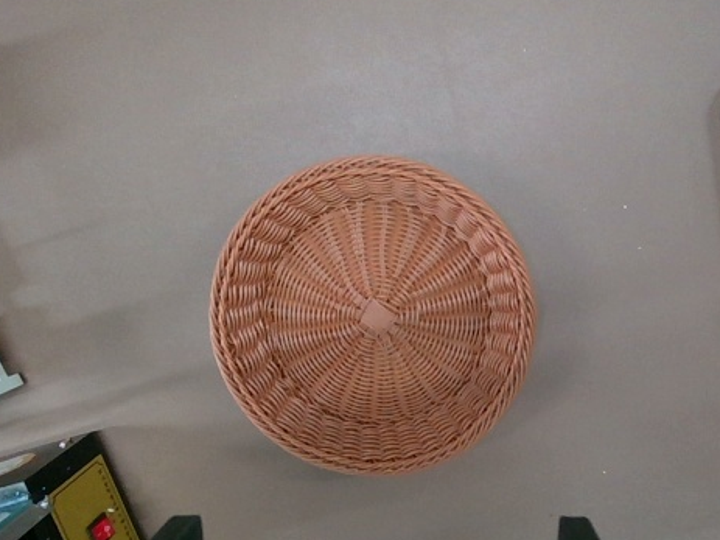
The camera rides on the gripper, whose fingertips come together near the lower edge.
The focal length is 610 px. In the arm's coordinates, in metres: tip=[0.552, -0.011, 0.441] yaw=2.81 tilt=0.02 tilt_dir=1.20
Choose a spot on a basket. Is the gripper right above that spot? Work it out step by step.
Basket: pixel (373, 313)
Where the gripper would land: (415, 303)
Offset right in the picture ≈ -0.039 m
Offset up in the picture ≈ -0.009 m
Picture right, in the arm's axes = (cos(yaw), sin(yaw)) = (cos(2.81), sin(2.81)) = (-0.946, 0.326)
Picture up, in the arm's axes = (-sin(yaw), cos(yaw)) = (-0.326, -0.946)
Move = offset right · picture right + offset up · picture up = -0.039 · (-0.946, 0.326) + (-0.009) · (-0.326, -0.946) = (0.040, -0.004) m
New position = tip + move = (0.552, -0.011) + (0.040, -0.004) = (0.592, -0.015) m
Distance to move = √(0.040² + (-0.004)²) = 0.040 m
Lined up (within 0.02 m)? 0.040 ≥ 0.02, so no
